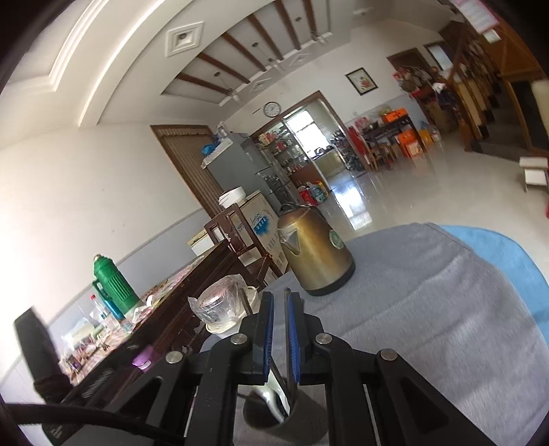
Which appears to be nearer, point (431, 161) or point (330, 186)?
point (431, 161)

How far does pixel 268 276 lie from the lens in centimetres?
160.6

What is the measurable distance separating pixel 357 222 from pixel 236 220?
1355 millimetres

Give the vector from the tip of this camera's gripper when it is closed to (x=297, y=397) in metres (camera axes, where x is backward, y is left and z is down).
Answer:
(-0.070, -0.022, 0.147)

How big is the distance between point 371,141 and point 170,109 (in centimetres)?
353.7

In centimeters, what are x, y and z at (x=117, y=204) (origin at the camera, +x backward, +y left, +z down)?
(-150.5, 146.6, -34.5)

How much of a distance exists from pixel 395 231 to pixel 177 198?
7.612 ft

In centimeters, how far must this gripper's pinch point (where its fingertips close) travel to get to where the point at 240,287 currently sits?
42.8

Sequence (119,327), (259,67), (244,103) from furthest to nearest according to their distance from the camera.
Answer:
(244,103) > (259,67) > (119,327)

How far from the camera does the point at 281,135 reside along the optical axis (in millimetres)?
4214

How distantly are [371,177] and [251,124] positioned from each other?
9.137ft

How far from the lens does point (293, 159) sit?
4374mm

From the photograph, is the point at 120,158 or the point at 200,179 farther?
the point at 200,179

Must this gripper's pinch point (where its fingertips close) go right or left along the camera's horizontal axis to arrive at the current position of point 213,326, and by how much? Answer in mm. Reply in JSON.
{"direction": "left", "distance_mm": 170}

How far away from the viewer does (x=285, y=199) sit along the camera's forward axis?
322.2 cm

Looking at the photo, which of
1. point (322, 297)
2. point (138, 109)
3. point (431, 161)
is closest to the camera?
point (322, 297)

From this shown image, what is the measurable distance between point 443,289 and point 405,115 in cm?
381.1

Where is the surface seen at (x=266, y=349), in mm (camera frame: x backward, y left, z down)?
(-79, 5, 45)

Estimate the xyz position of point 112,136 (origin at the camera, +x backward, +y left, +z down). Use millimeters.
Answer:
(-1604, 1874, -1189)

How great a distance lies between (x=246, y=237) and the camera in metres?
1.751

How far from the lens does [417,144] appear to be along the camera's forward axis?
2.860 metres

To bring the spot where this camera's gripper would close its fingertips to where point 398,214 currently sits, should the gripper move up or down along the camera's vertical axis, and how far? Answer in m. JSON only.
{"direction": "up", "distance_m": 0.305}

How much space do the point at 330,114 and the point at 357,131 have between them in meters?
0.740

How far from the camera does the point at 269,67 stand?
2.854 m

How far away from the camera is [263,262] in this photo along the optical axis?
5.272 ft

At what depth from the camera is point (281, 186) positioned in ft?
11.017

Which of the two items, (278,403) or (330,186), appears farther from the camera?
(330,186)
